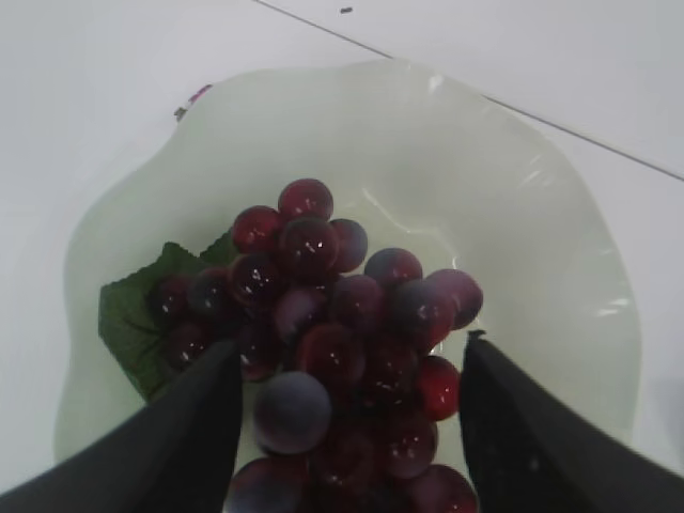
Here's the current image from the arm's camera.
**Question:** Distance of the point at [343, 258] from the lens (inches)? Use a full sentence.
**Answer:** The range from the camera to the point at [343, 258] is 6.4in.

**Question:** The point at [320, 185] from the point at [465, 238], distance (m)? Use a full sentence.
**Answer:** The actual distance between the point at [320, 185] and the point at [465, 238] is close to 0.101m.

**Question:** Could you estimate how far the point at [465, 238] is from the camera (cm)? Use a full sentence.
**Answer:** The point at [465, 238] sits 25.0cm from the camera.

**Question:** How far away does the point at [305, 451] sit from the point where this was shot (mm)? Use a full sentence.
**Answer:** The estimated depth of the point at [305, 451] from the camera is 122mm.

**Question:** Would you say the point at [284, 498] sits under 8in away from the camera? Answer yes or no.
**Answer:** yes

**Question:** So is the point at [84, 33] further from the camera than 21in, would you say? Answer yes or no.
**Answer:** no

